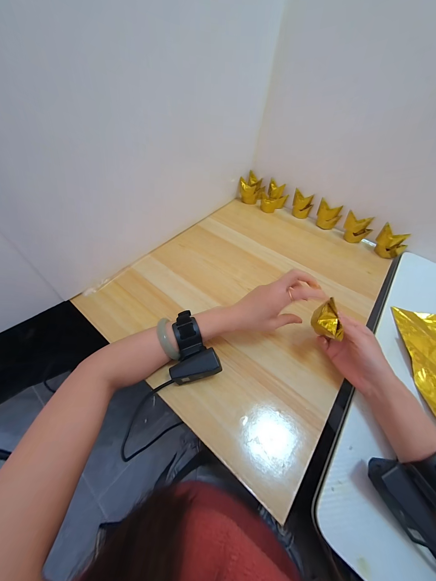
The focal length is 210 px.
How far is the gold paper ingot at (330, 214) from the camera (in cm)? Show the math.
Edges: (325, 200), (316, 225)
True size ≈ 7.5 cm
Size in the image = √((325 - 316)² + (225 - 200)²) = 27 px
Distance = focal length · true size / size in the image = 210 · 7.5 / 27 = 58.3 cm
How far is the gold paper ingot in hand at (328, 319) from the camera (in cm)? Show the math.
Edges: (331, 297), (331, 339)
True size ≈ 6.0 cm
Size in the image = 339 - 297 = 42 px
Distance = focal length · true size / size in the image = 210 · 6.0 / 42 = 30.0 cm
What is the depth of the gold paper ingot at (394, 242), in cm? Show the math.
Edges: (389, 224), (375, 252)
True size ≈ 7.6 cm
Size in the image = √((389 - 375)² + (252 - 224)²) = 31 px
Distance = focal length · true size / size in the image = 210 · 7.6 / 31 = 51.5 cm
